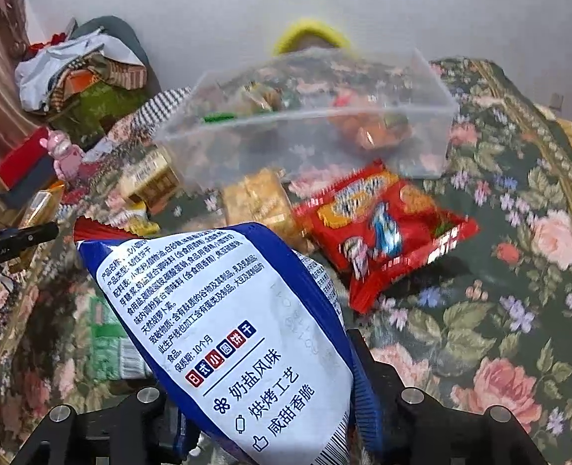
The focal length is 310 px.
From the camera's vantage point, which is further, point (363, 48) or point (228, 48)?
point (228, 48)

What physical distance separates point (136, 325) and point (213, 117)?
0.280 metres

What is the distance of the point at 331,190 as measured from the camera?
239mm

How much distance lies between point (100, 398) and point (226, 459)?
4.11 inches

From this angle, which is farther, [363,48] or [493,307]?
[363,48]

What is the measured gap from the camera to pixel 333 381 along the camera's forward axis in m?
0.082

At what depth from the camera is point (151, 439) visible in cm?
5.9

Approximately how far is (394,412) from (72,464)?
3.31 inches

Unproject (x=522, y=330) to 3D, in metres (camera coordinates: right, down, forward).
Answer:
(0.139, 0.053, 0.134)

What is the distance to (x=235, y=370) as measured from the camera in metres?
0.069

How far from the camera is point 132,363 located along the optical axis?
0.490 ft

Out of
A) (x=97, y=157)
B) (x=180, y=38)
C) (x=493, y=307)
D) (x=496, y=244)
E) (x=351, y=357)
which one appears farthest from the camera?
(x=180, y=38)

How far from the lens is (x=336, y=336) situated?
0.091m

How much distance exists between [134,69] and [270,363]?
1689 mm

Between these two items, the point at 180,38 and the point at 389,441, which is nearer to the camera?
the point at 389,441

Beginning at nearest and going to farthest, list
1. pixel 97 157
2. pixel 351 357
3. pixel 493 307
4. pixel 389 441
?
pixel 389 441 → pixel 351 357 → pixel 493 307 → pixel 97 157

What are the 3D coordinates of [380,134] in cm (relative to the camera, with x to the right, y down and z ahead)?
(7.3, -7.8, 22.3)

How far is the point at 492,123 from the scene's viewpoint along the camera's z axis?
291 millimetres

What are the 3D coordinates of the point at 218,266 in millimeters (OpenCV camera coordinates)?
(-18, 9, 81)

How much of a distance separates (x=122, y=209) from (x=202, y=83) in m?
0.181

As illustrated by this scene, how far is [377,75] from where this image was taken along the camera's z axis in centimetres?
32.0

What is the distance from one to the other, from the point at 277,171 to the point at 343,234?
0.349 feet

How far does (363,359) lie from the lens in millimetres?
89
